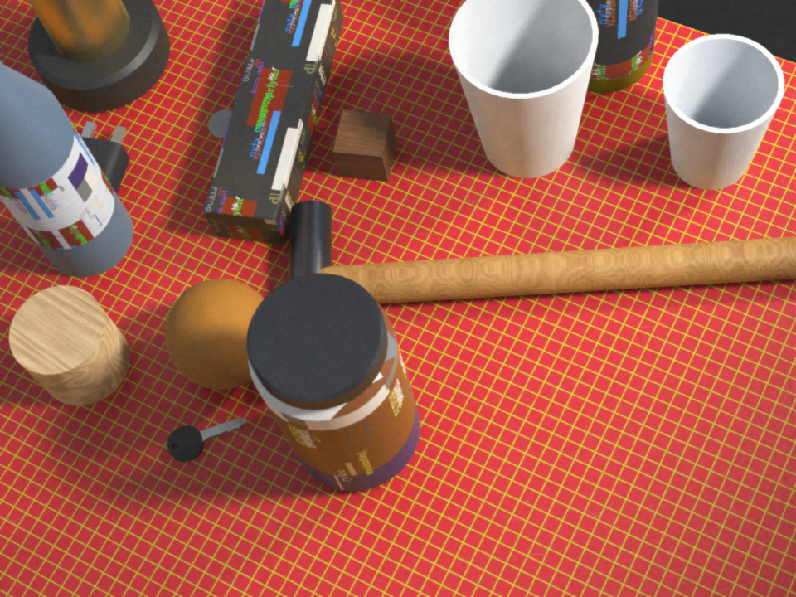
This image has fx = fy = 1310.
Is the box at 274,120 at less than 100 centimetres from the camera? yes
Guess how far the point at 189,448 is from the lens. 78.9 centimetres
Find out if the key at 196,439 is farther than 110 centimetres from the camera no
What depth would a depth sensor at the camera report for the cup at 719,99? 81.8 centimetres
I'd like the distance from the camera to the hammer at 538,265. 78.8 centimetres
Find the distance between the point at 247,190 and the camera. 82.4 centimetres
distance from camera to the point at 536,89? 85.4 centimetres
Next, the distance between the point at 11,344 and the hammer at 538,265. 31.9 centimetres
